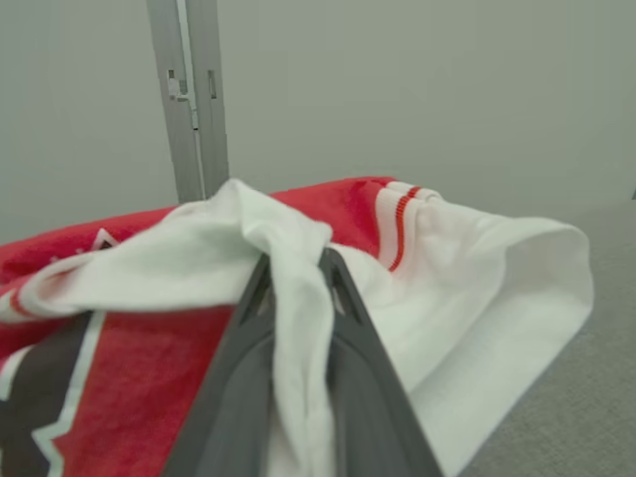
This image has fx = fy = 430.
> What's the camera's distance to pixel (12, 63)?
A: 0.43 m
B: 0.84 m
A
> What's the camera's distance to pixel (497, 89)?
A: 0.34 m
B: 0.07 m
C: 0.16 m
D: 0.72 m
D
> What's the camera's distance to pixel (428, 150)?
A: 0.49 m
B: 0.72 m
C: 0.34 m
B
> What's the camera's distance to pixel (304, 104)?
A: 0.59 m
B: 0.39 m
A
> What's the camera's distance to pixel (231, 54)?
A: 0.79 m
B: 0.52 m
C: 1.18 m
B
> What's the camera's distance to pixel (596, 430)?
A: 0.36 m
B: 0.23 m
B
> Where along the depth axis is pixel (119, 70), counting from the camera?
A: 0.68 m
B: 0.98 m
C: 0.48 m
C
